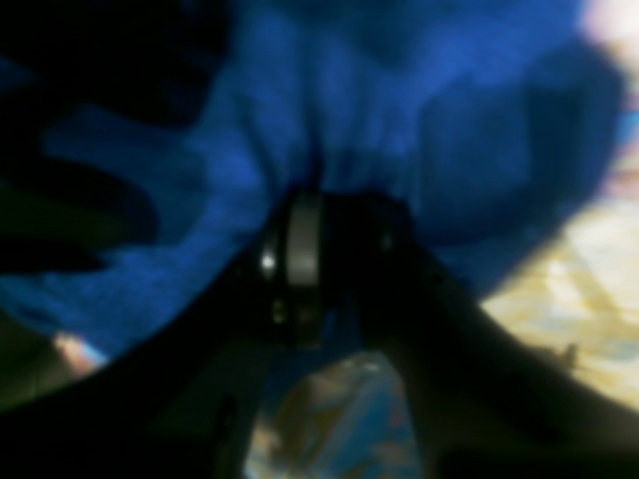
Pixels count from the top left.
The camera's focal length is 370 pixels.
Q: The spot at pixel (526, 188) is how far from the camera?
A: 11.5 cm
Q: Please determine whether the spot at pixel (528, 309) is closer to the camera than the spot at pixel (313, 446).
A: Yep
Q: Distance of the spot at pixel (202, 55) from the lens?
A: 12.6 cm
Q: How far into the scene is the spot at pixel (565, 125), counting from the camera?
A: 11.5 cm
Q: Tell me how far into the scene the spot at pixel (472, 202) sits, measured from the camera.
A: 11.7 cm
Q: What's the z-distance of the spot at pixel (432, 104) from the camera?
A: 11.8 cm
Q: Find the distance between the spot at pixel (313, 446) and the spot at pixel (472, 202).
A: 12.7 cm
